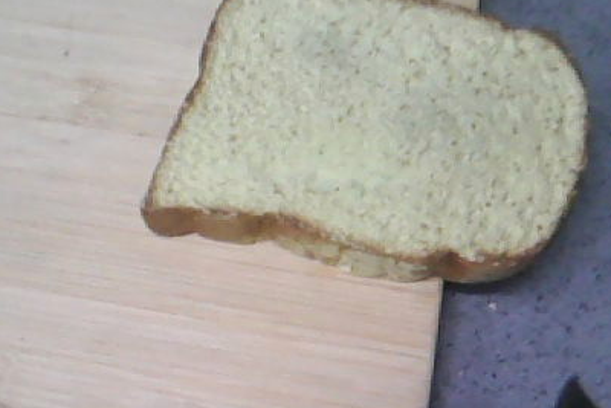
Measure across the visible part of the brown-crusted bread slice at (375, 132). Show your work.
Real size ≈ 13.8 cm
Edge pixels: (188, 95), (579, 174)
Size in the image = √((579 - 188)² + (174 - 95)²) = 399 px
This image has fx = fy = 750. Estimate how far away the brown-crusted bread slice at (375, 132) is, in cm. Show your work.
Depth = focal length × real size / size in the image = 750 × 13.8 / 399 = 25.9 cm
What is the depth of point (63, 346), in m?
0.250
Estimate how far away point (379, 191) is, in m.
0.252
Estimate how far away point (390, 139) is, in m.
0.261
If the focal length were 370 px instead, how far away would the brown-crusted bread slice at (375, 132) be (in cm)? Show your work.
Depth = focal length × real size / size in the image = 370 × 13.8 / 399 = 12.8 cm
